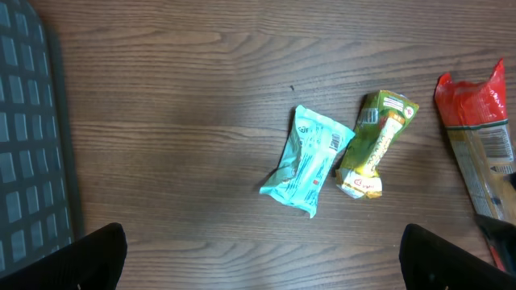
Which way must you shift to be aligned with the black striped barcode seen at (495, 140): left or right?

Right!

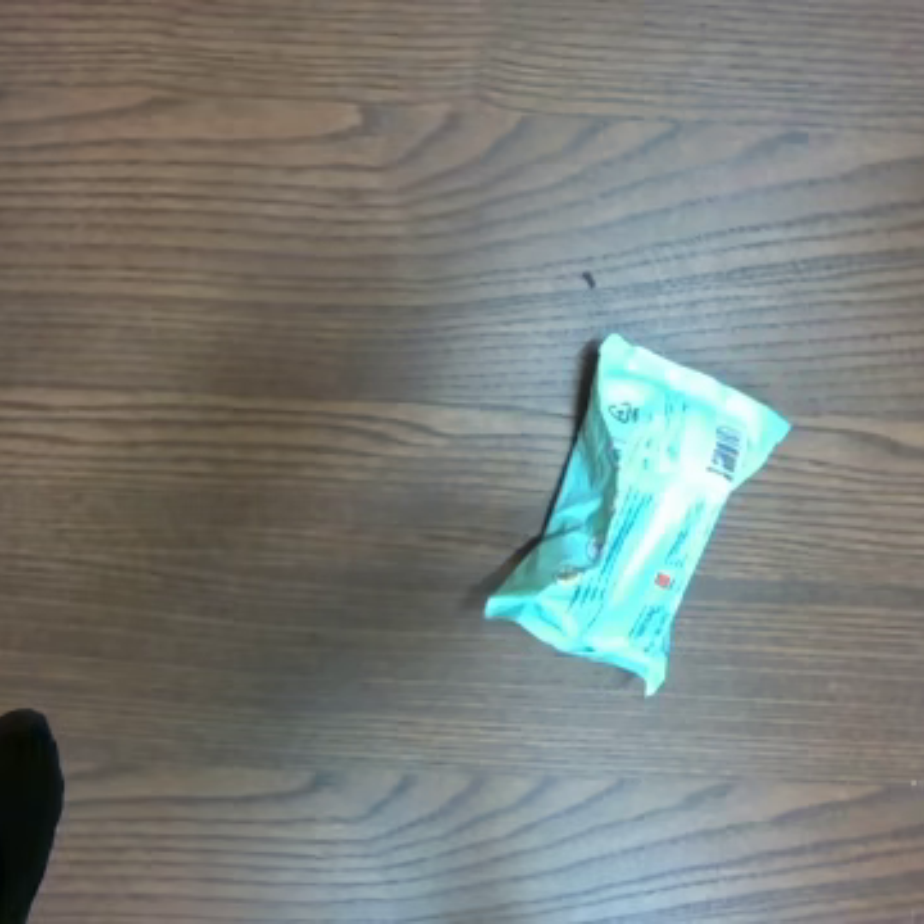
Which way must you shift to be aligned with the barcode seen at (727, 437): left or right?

Right!

